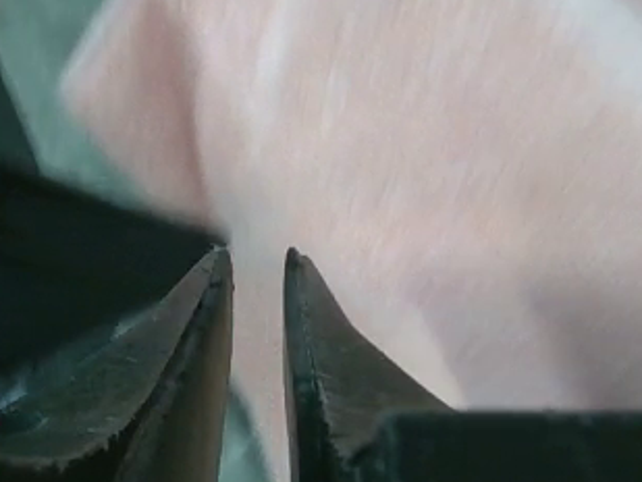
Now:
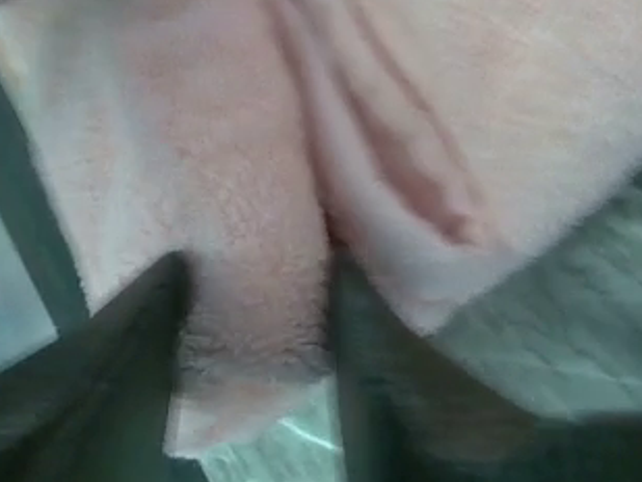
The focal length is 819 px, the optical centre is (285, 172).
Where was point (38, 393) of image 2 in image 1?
on the gripper
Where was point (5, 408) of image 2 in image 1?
on the gripper
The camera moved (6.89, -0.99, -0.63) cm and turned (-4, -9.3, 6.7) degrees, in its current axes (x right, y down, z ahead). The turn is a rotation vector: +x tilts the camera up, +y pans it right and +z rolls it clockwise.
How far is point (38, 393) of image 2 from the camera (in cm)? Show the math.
In image 1: it moves with the camera, so can't triangulate
Depth ≈ 8.3 cm
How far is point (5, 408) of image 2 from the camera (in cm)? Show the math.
In image 1: it moves with the camera, so can't triangulate
Depth ≈ 7.9 cm
